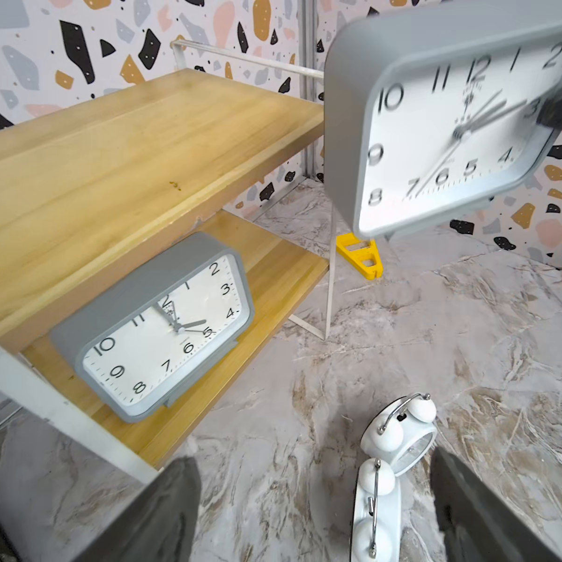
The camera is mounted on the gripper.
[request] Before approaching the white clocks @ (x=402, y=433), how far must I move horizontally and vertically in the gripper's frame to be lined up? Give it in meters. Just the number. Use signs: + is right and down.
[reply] [0.093, 0.193]
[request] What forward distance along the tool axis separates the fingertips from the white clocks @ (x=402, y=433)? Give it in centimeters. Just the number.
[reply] 17.6
